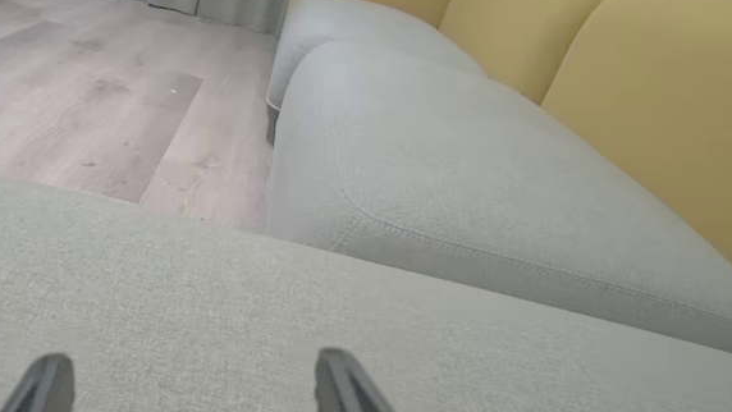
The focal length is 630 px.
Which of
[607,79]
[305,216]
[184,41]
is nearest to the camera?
[305,216]

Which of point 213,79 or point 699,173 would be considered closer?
point 699,173

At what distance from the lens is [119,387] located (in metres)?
0.264

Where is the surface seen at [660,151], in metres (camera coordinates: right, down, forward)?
(0.489, -0.083, 1.258)

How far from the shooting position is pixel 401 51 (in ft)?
5.391

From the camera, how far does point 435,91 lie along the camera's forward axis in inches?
50.37

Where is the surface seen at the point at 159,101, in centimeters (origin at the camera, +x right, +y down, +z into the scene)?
(-65.3, -34.4, 199.8)

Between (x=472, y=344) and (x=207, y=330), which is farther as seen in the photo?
(x=472, y=344)

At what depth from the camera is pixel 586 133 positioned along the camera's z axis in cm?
152.2

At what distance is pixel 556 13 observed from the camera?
184.8cm

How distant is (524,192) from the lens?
83.9 centimetres

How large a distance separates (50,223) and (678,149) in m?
1.097

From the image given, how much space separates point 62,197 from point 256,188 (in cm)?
114.7

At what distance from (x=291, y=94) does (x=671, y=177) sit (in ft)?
2.715

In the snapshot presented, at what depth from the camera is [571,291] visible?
2.442 ft

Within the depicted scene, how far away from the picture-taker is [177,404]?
26.8 cm

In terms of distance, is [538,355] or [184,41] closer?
[538,355]

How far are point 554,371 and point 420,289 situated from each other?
0.353 feet

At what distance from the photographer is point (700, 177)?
1.141m

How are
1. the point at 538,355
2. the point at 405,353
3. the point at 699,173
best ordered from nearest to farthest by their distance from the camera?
the point at 405,353 < the point at 538,355 < the point at 699,173

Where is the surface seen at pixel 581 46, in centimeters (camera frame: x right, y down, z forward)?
(47.8, -35.7, 170.1)

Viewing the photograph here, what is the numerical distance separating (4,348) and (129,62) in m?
2.275

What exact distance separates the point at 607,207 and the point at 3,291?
0.763m
